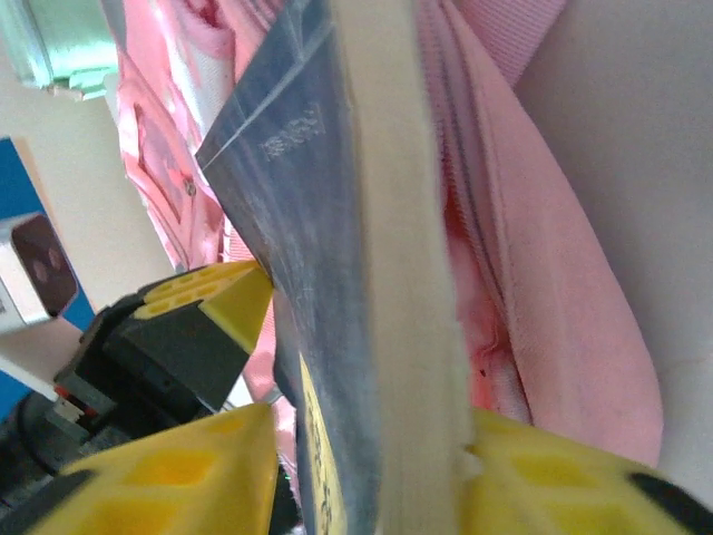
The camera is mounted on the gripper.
Prompt: Farther one, the point at x=115, y=247 or the point at x=558, y=323?
Response: point at x=115, y=247

Prompt: distance the point at x=558, y=323 and the point at x=447, y=512
[cm] Leave out the unit.
Response: 6.4

Prompt: What depth does the camera see the point at x=447, y=512 at? [cm] Leave out the unit.
Response: 6.5

